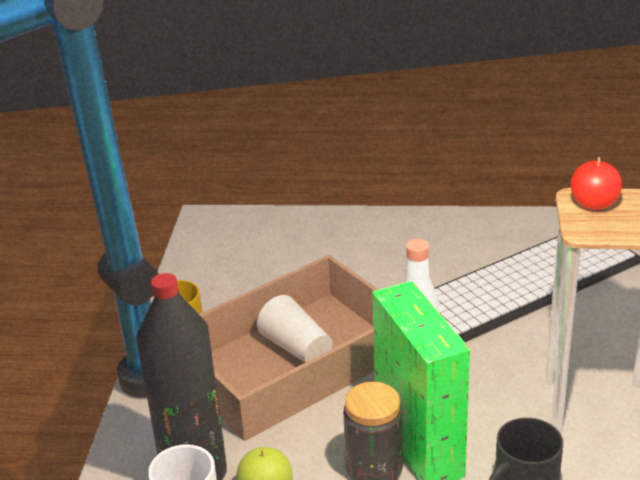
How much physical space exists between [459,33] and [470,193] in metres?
0.941

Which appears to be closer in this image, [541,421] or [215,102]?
[541,421]

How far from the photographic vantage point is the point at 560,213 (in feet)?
4.315

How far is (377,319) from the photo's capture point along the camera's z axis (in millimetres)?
1378

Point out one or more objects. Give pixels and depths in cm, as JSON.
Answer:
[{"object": "jar", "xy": [373, 432], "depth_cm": 131.3}, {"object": "bottle", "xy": [180, 374], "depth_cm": 126.8}]

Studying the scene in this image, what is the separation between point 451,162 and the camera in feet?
10.837

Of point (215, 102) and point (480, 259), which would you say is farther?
point (215, 102)

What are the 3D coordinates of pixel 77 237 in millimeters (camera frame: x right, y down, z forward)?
(-697, -7, 3045)

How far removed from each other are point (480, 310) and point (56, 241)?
5.612 ft

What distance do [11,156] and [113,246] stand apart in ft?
7.271

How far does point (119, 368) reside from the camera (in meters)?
1.546

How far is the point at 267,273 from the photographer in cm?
179.1

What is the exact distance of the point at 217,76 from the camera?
3.805 meters

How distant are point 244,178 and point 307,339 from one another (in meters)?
1.790

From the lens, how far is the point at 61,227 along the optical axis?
10.155 ft

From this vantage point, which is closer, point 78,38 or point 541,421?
point 78,38

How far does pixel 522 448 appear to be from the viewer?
138.3cm

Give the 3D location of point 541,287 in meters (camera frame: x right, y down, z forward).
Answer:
(0.354, 0.076, 1.693)
